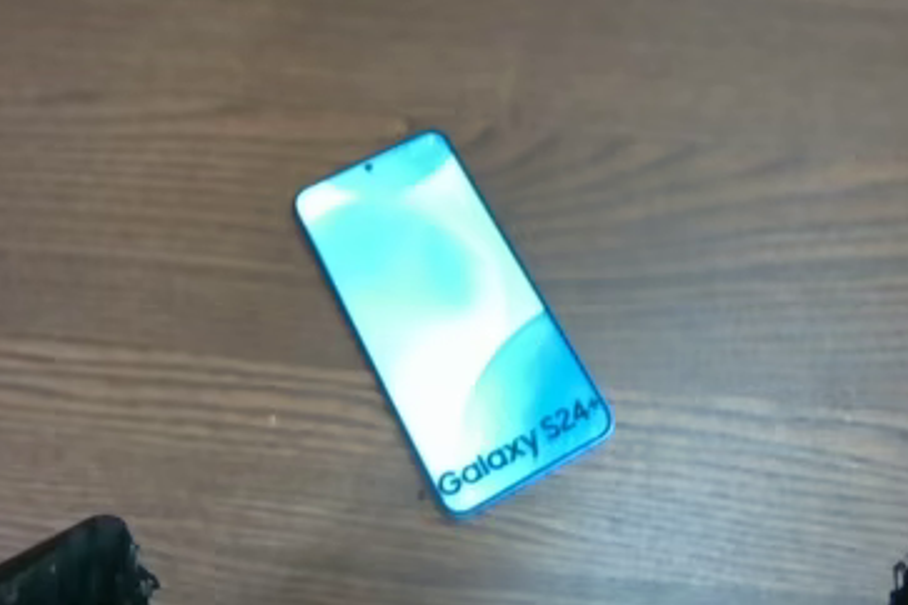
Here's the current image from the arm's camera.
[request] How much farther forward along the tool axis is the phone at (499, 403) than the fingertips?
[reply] around 0.195 m
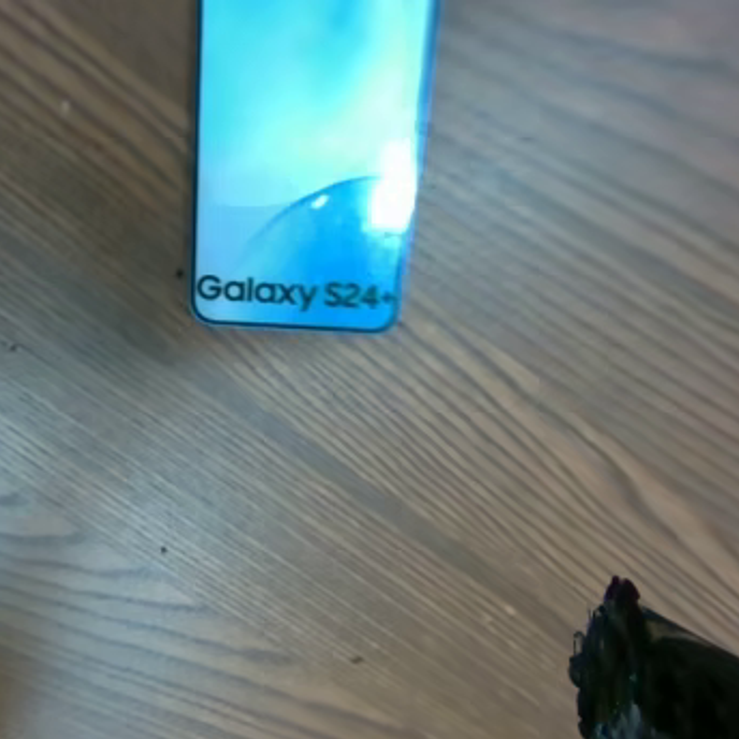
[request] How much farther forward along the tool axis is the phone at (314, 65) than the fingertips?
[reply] around 0.174 m
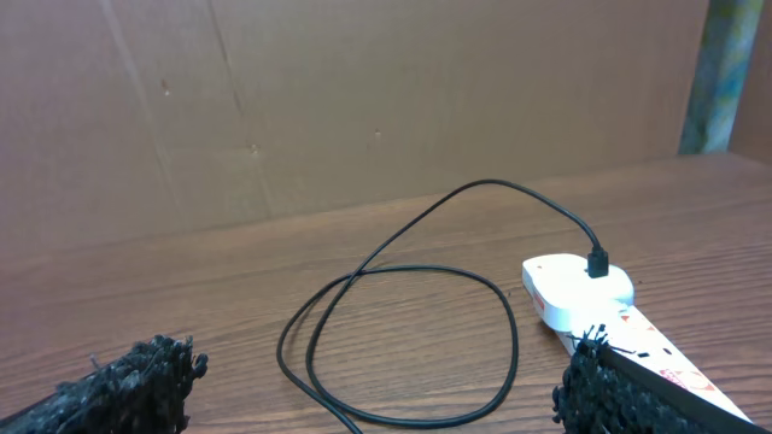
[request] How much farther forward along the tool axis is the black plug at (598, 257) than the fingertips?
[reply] around 0.189 m
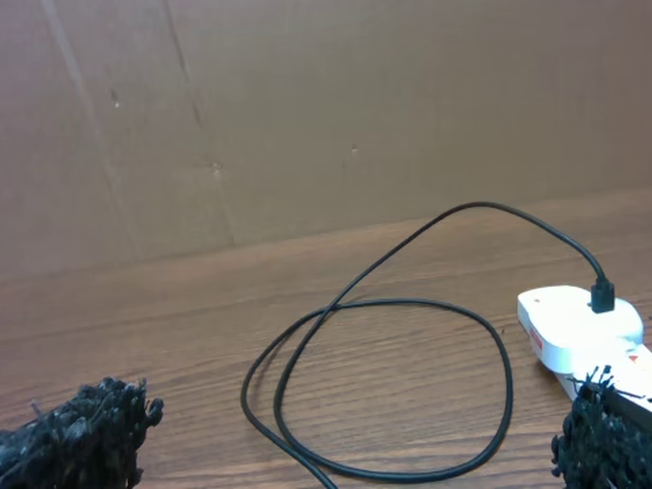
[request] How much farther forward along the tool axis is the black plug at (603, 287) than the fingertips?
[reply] around 0.189 m
